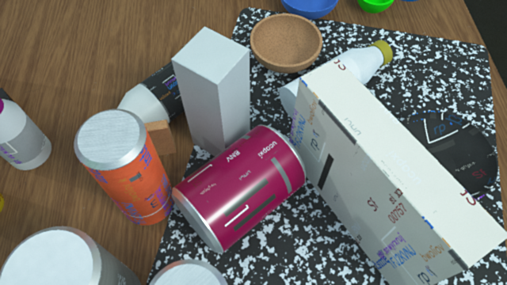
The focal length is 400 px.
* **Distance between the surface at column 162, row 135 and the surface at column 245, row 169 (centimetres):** 10.7 centimeters
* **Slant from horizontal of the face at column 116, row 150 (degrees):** 0 degrees
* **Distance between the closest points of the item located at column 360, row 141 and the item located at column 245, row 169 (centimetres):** 1.4 centimeters
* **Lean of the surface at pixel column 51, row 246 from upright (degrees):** 90 degrees
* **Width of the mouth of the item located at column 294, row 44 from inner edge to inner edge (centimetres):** 8.1 centimeters
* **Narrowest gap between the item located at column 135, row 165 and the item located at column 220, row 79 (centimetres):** 5.3 centimeters
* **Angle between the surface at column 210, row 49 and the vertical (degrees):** 90 degrees
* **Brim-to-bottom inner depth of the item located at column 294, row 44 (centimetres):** 3.0 centimeters
